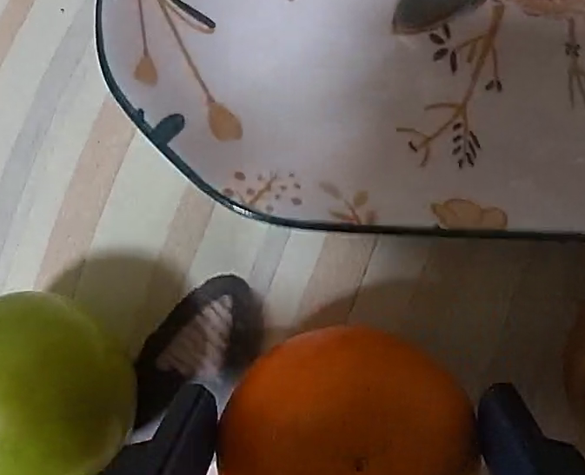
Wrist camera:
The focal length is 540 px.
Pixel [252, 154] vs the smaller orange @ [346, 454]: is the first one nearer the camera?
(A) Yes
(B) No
B
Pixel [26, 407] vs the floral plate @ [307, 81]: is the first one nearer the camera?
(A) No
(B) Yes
B
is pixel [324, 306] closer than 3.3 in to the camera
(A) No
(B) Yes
A
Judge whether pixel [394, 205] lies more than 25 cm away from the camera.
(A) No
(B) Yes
A
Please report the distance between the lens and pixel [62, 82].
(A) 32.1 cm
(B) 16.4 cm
B
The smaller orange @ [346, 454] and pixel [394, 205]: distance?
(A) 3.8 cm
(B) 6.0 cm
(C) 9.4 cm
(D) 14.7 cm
B
